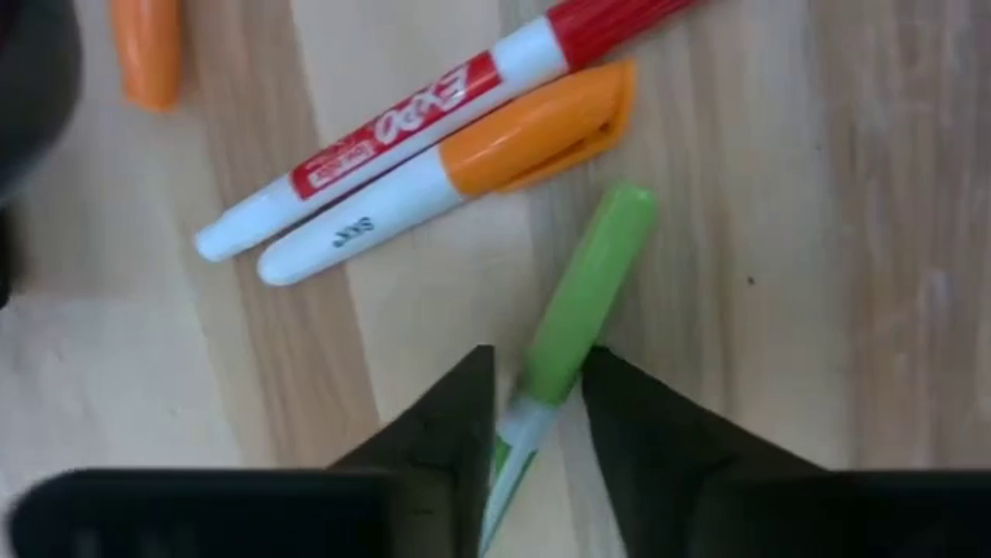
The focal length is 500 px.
Using the camera on my hand, how far up or down is the light-green marker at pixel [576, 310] from where I point? Tell me briefly. Answer: Looks like 18 mm up.
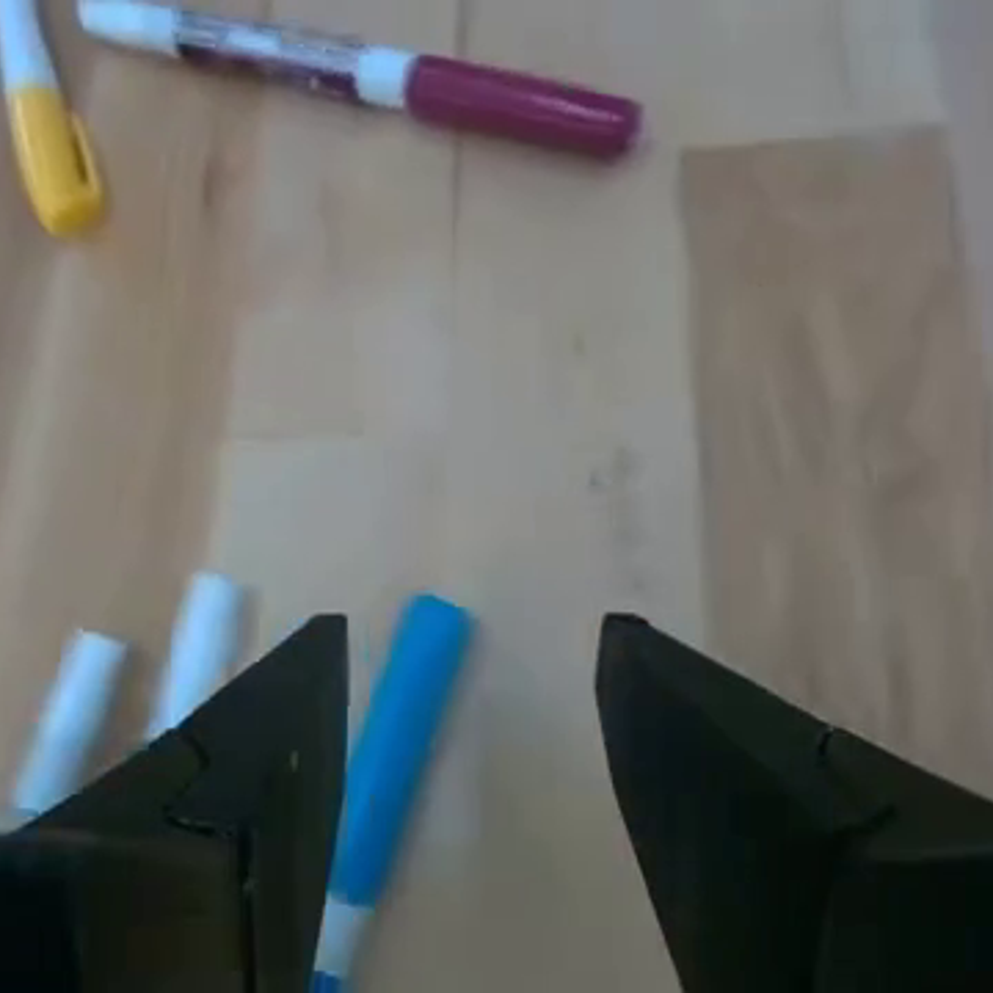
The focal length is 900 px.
Using the camera on my hand, how far up or down is the blue marker at pixel [398, 724] from where I point? Tell me briefly. Answer: Looks like 24 mm down.
